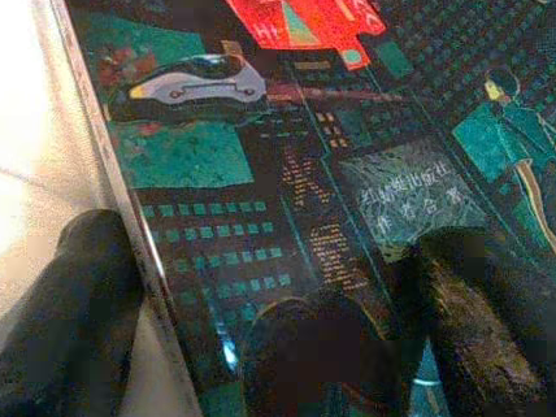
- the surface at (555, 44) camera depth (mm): 144
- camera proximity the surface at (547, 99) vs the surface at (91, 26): surface at (91, 26)
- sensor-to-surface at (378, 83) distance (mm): 115
